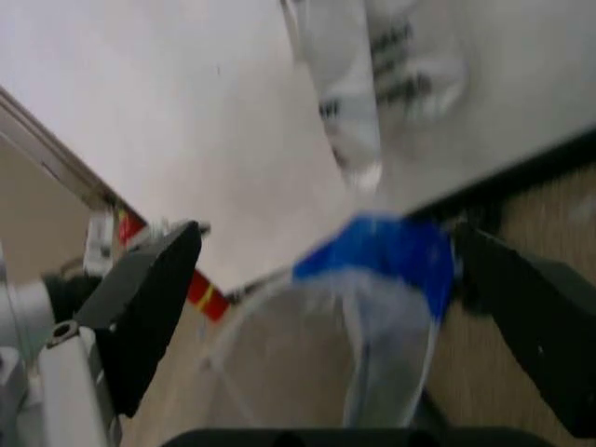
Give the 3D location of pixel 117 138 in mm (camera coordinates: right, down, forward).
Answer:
(-439, -162, 740)

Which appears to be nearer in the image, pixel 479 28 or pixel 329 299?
pixel 329 299

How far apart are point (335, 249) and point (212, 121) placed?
44.2 centimetres

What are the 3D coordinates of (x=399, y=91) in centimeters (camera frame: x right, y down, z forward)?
(16.8, -16.0, 47.7)

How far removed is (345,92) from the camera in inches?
17.75

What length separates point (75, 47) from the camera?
0.61m

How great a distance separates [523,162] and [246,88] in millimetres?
486

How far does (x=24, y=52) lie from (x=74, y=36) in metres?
0.18

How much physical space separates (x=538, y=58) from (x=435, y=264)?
302mm

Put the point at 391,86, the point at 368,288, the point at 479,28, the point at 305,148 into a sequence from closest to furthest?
1. the point at 368,288
2. the point at 479,28
3. the point at 391,86
4. the point at 305,148

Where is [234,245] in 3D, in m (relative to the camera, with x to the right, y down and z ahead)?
(-0.175, 0.043, 0.872)

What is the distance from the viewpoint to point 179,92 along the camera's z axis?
60.9 centimetres

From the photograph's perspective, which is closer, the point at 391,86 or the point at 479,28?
the point at 479,28

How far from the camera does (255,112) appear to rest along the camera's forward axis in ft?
1.92

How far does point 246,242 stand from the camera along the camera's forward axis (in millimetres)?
846

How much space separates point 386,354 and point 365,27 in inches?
13.01

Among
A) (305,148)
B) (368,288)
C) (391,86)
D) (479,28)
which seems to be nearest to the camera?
(368,288)

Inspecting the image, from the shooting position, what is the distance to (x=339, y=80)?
446mm

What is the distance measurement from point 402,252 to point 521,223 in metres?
0.34

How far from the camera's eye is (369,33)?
0.43 meters

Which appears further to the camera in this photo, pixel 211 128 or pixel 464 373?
pixel 211 128

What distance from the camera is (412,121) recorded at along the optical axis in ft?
1.65

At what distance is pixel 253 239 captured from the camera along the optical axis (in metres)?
0.83
